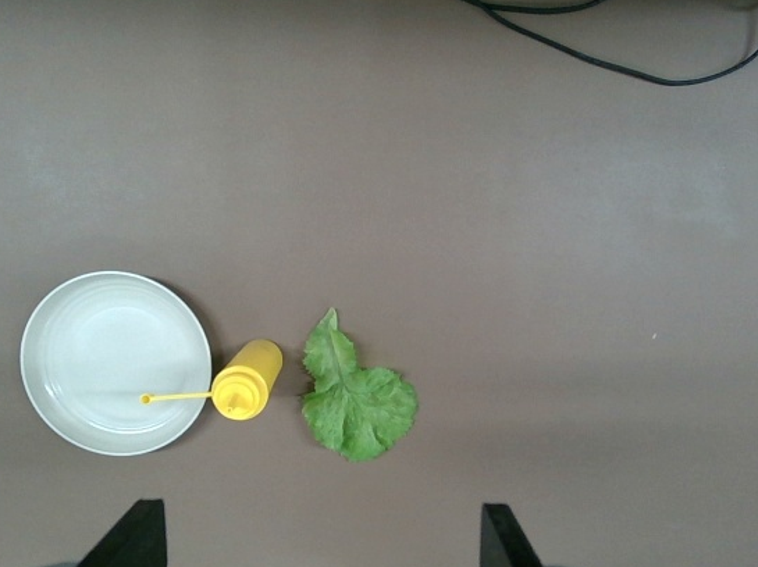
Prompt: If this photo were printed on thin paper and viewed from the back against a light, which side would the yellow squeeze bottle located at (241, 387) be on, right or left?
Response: right

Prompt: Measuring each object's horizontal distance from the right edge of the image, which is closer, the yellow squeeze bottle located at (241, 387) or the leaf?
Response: the leaf

